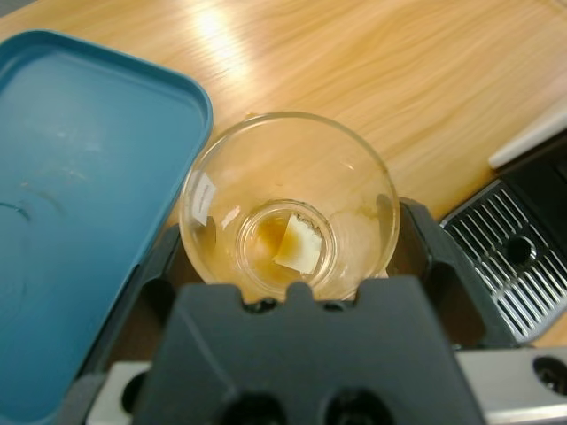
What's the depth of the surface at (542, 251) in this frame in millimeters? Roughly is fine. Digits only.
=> 154
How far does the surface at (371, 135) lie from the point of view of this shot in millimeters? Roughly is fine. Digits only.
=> 195
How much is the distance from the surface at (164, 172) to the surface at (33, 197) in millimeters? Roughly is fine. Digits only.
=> 81
